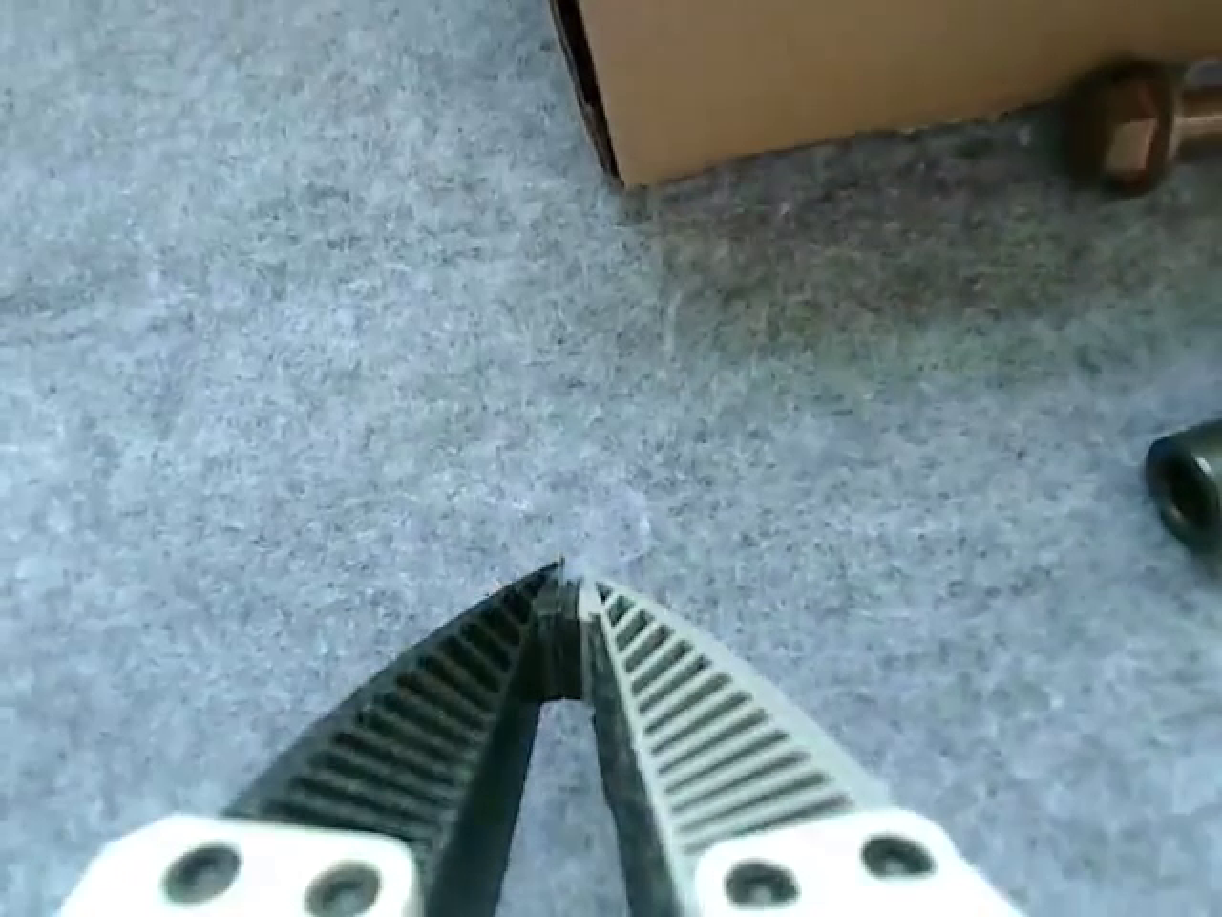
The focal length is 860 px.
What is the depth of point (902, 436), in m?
0.136
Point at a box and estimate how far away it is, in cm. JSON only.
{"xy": [690, 85], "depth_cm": 12.4}
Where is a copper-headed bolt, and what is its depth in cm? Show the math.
Location: (1135, 115)
Edge pixels: (1143, 63), (1143, 191)
Size in the image = 191 − 63 = 128 px
Real size ≈ 1.9 cm
Distance = focal length × real size ÷ size in the image = 860 × 1.9 ÷ 128 = 12.8 cm
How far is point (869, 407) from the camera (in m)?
0.138
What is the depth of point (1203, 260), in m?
0.136
